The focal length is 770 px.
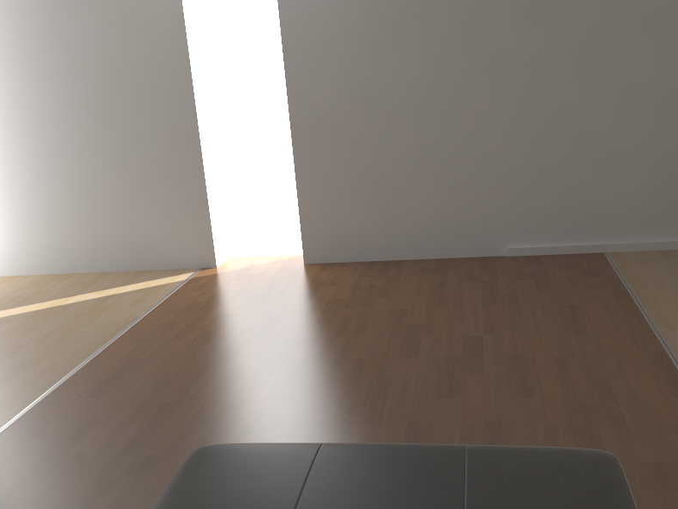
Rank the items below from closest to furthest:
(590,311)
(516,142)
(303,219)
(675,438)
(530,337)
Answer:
(675,438) → (530,337) → (590,311) → (516,142) → (303,219)

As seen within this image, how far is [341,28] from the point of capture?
211 inches

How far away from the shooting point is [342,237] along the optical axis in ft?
18.8

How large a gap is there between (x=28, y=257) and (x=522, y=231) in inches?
155

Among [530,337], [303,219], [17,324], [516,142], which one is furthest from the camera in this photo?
[303,219]

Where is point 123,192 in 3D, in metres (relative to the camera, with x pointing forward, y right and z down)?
(5.94, -1.68, -0.49)

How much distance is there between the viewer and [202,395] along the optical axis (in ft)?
11.9

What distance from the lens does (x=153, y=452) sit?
122 inches

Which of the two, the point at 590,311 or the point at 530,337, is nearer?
the point at 530,337

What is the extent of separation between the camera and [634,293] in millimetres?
4525

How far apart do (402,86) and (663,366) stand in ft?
8.92

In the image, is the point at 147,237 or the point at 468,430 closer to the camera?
the point at 468,430

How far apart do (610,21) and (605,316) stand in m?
2.08

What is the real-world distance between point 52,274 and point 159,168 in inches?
52.6

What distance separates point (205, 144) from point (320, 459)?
4.00 m

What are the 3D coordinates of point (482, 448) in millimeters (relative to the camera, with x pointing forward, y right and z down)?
(2252, 417, 564)

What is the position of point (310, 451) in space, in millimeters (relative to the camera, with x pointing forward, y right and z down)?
(2300, -86, 592)

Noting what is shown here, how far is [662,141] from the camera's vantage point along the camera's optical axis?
520cm

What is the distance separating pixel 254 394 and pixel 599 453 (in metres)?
1.79

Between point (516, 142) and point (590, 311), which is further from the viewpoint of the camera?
point (516, 142)

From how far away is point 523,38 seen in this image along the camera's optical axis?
5178mm

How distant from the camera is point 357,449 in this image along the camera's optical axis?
2.29m

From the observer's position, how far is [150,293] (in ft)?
17.8
